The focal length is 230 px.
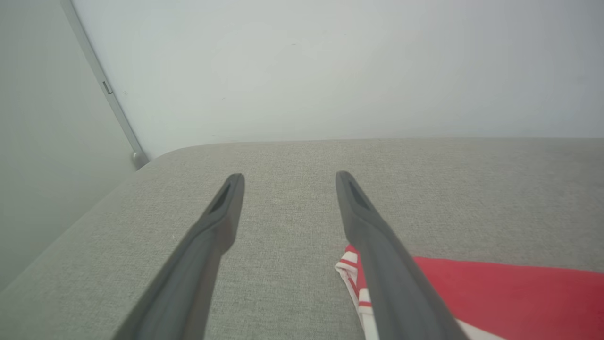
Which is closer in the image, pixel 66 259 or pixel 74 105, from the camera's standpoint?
pixel 66 259

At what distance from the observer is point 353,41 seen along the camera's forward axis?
20.91 inches

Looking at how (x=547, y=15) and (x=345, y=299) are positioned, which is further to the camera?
(x=547, y=15)

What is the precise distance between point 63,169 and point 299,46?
66.3 cm

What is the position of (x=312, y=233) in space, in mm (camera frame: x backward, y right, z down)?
(-251, 11, 79)

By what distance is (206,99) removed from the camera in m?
0.661

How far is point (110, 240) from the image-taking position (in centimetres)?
27.7

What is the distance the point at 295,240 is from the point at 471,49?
0.572 metres

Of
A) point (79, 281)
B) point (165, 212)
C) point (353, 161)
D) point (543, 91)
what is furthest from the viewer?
point (543, 91)

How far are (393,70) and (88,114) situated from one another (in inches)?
32.05

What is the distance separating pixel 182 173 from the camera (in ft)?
1.298

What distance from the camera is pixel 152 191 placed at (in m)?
0.358

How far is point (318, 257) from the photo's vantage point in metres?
0.226

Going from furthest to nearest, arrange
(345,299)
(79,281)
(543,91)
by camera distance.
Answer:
(543,91)
(79,281)
(345,299)

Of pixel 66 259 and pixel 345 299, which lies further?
pixel 66 259

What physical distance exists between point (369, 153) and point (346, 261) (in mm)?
219

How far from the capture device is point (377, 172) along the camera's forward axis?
338 millimetres

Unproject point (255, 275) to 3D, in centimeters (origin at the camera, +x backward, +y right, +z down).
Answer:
(-21.7, -4.5, 10.9)

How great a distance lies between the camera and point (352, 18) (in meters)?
0.508

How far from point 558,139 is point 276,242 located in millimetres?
524

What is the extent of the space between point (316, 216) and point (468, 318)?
0.160m

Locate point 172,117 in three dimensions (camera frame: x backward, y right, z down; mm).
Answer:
(-708, -402, -133)

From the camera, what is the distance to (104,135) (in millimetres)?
658
